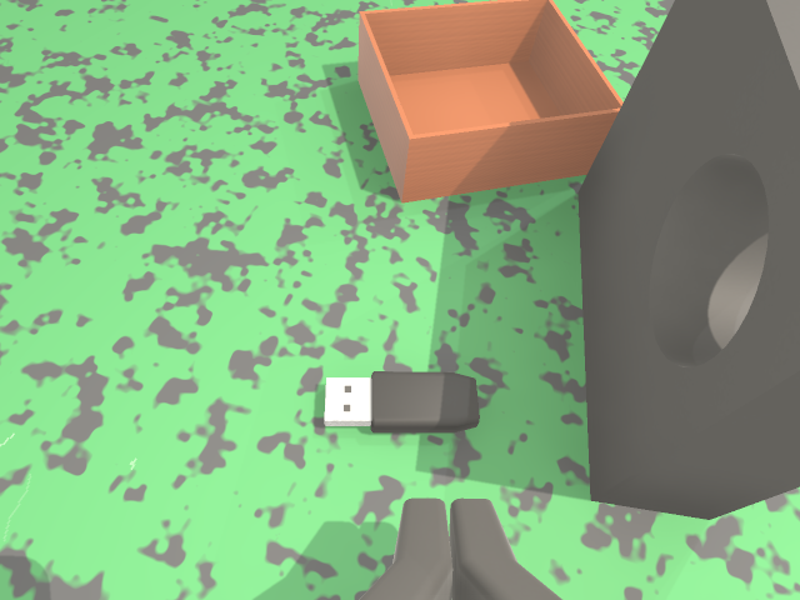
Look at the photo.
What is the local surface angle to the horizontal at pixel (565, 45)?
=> 90°
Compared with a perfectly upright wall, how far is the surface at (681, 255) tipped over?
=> 46°
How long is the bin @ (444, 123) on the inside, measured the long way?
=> 3 inches
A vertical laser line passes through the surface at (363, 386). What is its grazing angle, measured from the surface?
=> 90°
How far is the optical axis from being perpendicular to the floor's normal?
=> 58°
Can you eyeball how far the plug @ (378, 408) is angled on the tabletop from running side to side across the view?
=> 1°
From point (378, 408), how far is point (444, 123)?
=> 5 inches
